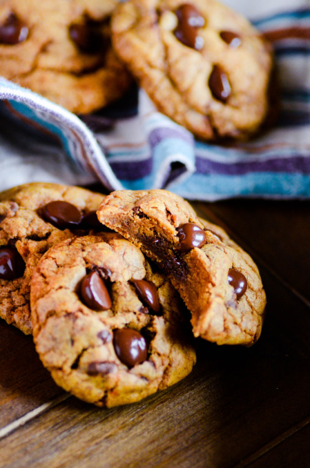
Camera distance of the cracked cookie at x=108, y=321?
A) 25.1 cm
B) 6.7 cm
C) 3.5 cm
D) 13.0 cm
A
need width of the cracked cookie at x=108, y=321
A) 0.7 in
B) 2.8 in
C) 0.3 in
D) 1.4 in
B
